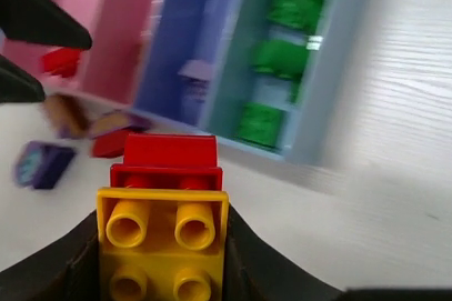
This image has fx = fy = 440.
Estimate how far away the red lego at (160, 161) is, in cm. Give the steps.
True size ≈ 2.9 cm
Edge pixels: (124, 160), (217, 163)
Apparent size = √((217 - 124)² + (163 - 160)²) = 93 px
Depth = focal length × true size / apparent size = 440 × 2.9 / 93 = 13.7 cm
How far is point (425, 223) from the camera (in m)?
0.31
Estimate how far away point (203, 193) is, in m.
0.11
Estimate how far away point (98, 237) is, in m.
0.11
